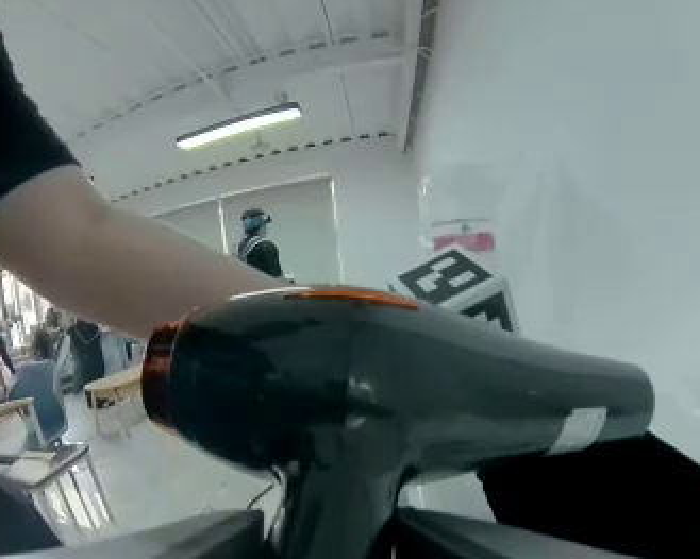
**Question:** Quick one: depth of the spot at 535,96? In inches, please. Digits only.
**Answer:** 37.0

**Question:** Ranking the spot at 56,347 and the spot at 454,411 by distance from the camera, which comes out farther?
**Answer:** spot at 56,347

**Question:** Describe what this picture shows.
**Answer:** A dark hair dryer with orange accents is held up close to the camera in a bright room, with a person's bare arm at the left and someone wearing headgear in the background.

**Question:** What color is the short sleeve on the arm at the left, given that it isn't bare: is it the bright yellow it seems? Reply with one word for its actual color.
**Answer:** Black

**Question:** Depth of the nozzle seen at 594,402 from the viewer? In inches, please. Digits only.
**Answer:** 4.3

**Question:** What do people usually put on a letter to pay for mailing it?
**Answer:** A postage stamp

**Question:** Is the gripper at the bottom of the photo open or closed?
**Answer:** It is partly open, with its jaws on either side of a handle.

